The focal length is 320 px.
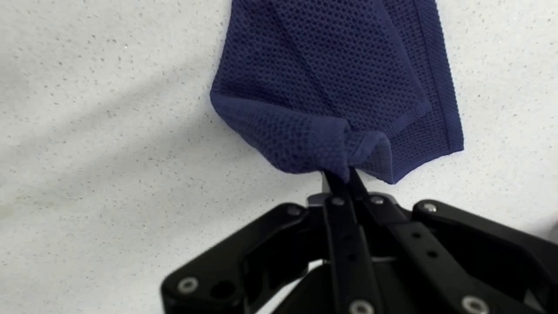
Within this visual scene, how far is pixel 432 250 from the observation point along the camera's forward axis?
89 mm

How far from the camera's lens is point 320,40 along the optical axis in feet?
0.914

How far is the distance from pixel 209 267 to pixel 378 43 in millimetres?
257

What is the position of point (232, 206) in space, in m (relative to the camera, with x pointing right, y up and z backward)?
(-0.058, -0.061, -0.367)

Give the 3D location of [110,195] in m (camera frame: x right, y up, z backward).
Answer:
(-0.183, -0.045, -0.340)

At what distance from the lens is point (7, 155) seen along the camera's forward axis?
30.4 centimetres

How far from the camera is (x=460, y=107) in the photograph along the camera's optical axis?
337 mm

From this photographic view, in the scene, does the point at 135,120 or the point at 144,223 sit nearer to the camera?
the point at 135,120

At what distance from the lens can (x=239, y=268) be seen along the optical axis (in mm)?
91

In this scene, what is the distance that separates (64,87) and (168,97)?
88 mm

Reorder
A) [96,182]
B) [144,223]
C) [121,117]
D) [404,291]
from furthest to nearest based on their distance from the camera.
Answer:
[144,223], [96,182], [121,117], [404,291]

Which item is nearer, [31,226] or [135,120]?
[135,120]

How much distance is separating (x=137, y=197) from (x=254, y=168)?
13.0cm

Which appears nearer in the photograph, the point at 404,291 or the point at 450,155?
the point at 404,291

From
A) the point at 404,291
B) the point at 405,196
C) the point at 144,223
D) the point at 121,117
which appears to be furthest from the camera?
the point at 405,196

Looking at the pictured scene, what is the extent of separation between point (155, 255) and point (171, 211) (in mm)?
74

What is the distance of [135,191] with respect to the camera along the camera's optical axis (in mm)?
342

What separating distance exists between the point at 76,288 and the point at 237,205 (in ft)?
0.780

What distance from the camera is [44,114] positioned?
0.288m

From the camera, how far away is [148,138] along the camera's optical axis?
0.312 m

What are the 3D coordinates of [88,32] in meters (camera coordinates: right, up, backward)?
(-0.157, 0.099, -0.259)

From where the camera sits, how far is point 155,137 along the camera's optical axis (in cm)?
31.2

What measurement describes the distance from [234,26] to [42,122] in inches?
7.77
